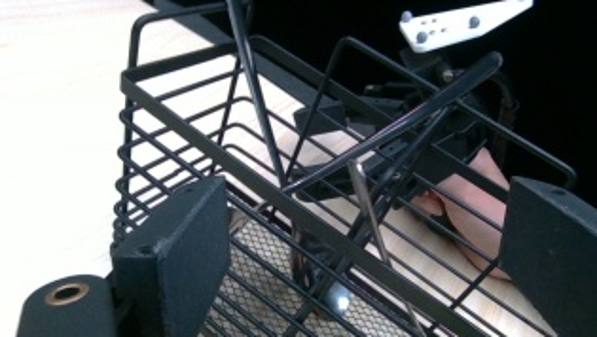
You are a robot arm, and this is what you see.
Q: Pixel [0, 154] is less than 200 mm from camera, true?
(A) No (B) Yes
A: A
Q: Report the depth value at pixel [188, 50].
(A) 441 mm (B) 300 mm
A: A
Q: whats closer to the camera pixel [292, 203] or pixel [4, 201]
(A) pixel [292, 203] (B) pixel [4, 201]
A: A
